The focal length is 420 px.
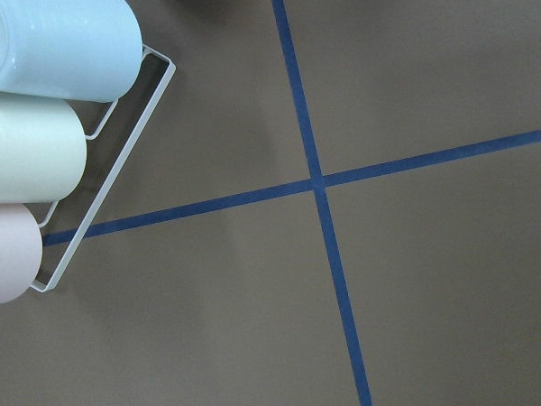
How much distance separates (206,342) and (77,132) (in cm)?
19.9

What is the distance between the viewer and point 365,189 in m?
0.353

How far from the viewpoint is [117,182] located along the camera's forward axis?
36.3 centimetres

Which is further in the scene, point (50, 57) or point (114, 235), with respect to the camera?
point (114, 235)

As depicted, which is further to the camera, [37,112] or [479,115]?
[479,115]

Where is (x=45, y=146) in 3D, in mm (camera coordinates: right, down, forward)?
(-136, -34, 252)

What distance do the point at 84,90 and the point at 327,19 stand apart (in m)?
0.210

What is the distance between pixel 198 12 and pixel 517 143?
0.953 ft

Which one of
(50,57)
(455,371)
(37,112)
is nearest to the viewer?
(50,57)

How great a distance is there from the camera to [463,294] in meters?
0.348

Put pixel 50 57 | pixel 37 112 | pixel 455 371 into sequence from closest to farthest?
pixel 50 57 < pixel 37 112 < pixel 455 371

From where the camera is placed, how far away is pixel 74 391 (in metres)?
0.361

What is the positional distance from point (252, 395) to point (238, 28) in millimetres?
313

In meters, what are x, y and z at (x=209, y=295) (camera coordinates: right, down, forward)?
(-0.052, 0.079, 0.358)

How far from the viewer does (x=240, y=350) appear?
0.356 m

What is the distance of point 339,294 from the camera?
35.3 cm

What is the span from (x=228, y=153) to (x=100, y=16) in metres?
0.146

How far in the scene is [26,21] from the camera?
218 mm

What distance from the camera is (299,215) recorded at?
0.355 m

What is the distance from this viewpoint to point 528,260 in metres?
0.346

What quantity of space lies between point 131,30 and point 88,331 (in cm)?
25.2

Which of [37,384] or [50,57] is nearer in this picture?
[50,57]

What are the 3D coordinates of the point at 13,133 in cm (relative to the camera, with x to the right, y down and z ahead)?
(-14.7, -4.0, 23.6)
